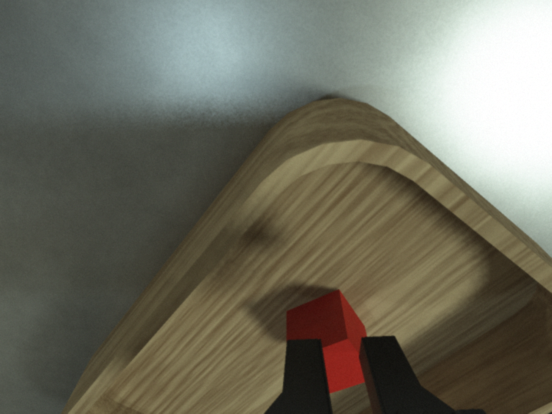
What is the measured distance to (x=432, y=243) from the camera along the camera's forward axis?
0.149 m

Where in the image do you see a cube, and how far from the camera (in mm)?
(334, 334), 144 mm

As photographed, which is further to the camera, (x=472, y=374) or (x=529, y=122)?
(x=472, y=374)

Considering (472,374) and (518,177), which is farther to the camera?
(472,374)

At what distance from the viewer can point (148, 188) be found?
143mm

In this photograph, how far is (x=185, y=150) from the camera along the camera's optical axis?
135 mm

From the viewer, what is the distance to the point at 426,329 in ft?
0.569

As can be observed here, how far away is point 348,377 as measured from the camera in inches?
5.92

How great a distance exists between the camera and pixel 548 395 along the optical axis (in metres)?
0.139

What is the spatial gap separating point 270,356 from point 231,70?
0.454 ft

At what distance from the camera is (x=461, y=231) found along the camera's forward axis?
14.6 cm

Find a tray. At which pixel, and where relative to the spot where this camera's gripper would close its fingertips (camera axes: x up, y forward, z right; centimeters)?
[323,249], offset (2.6, 3.9, 0.0)

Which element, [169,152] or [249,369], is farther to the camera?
[249,369]

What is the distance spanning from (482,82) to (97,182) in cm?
14.2

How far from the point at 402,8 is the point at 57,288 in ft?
0.594

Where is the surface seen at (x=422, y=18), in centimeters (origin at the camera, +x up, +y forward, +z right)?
(5.7, 11.1, 4.4)

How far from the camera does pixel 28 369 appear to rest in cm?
20.2

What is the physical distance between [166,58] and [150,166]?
40 mm

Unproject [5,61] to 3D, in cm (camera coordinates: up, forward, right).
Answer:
(4.8, 12.1, -8.9)
